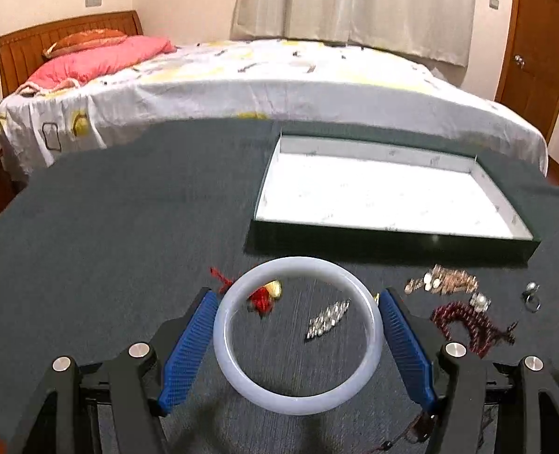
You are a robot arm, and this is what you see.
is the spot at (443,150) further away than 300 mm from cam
Yes

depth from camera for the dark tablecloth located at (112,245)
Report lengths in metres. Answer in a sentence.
Relative to the camera, the dark tablecloth located at (112,245) sits at a depth of 0.278 m.

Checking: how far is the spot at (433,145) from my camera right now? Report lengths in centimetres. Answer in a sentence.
Relative to the camera, the spot at (433,145) sits at a depth of 53.6 cm.

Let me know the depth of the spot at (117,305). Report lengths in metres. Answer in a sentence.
From where the picture was taken, the spot at (117,305) is about 0.222 m away.

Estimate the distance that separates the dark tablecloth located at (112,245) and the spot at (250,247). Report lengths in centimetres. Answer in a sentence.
Measured in 3D, the distance from the dark tablecloth located at (112,245) to the spot at (250,247) is 15.5 cm.

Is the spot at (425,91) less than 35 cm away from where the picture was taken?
No

